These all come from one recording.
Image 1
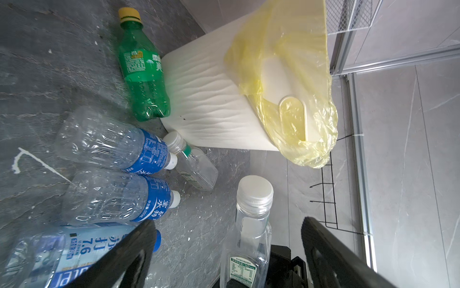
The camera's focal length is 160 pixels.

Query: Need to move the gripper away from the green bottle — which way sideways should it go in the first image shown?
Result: right
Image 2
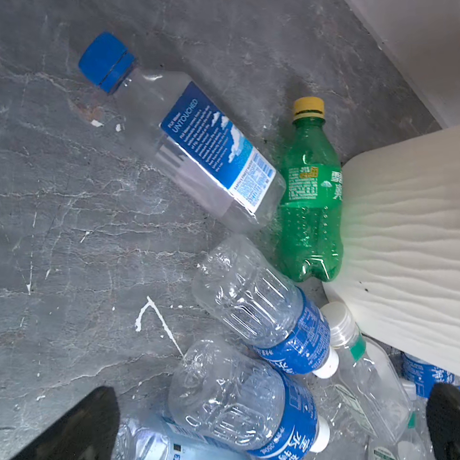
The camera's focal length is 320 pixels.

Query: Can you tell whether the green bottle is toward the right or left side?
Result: right
